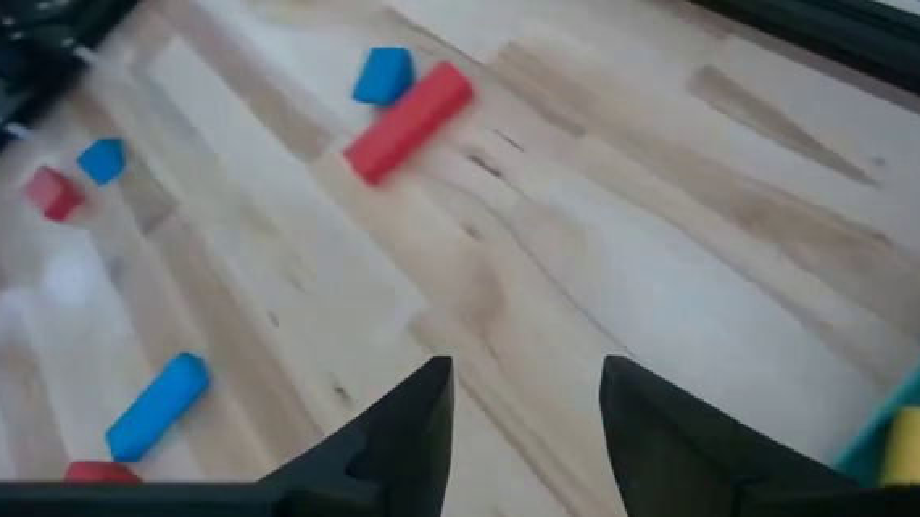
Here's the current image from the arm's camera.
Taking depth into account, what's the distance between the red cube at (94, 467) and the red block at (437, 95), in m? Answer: 0.32 meters.
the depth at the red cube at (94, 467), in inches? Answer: 13 inches.
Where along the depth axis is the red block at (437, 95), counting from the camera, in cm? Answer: 33 centimeters.
